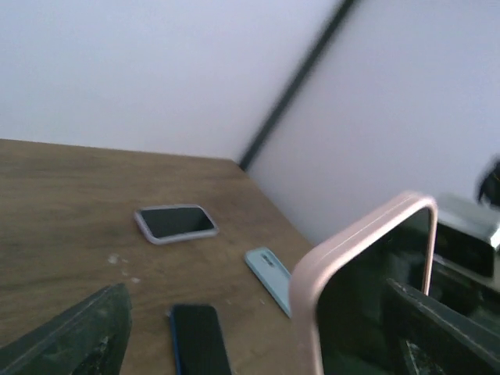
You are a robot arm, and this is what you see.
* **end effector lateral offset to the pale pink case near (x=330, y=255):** Right 2.5 cm.
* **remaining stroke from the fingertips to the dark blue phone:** 19.4 cm.
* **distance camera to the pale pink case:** 10.1 cm.
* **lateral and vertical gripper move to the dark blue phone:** Left 6.8 cm, down 28.2 cm.
